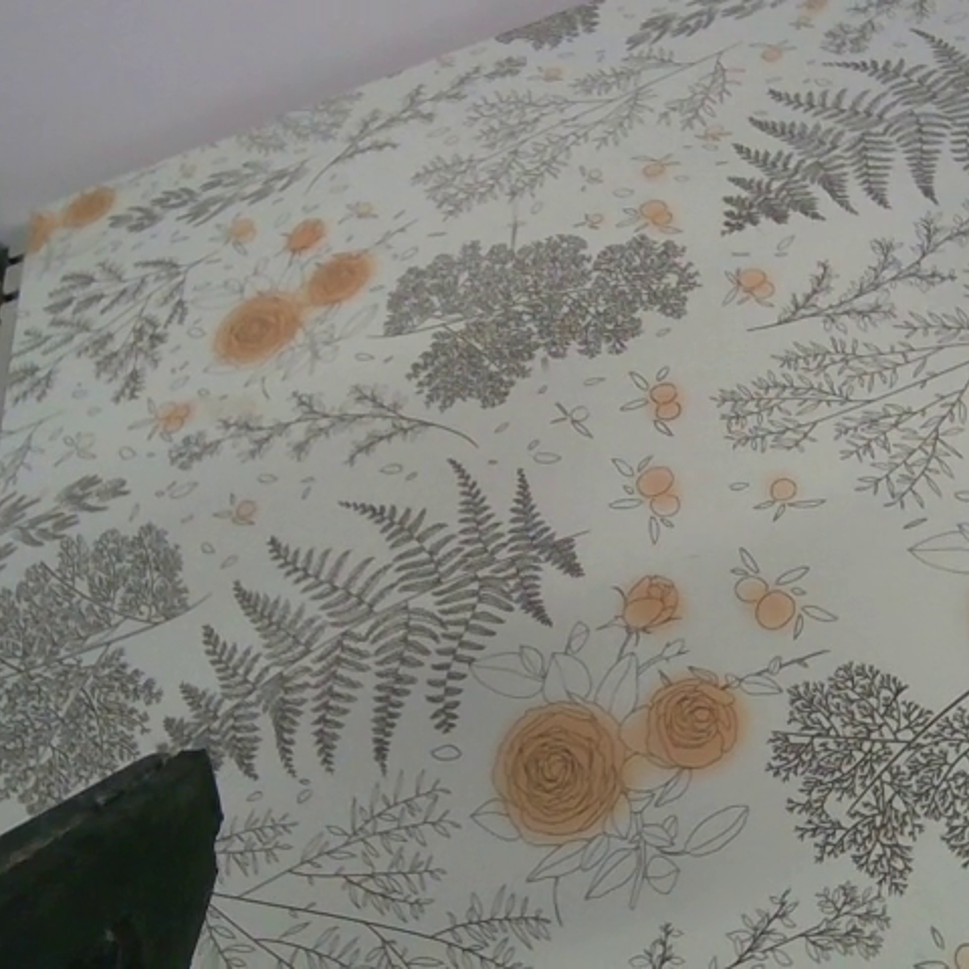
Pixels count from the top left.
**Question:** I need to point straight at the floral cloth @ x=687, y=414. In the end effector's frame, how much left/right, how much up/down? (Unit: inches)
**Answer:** right 1.0, down 1.5

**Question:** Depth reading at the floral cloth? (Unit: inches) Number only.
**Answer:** 12.2

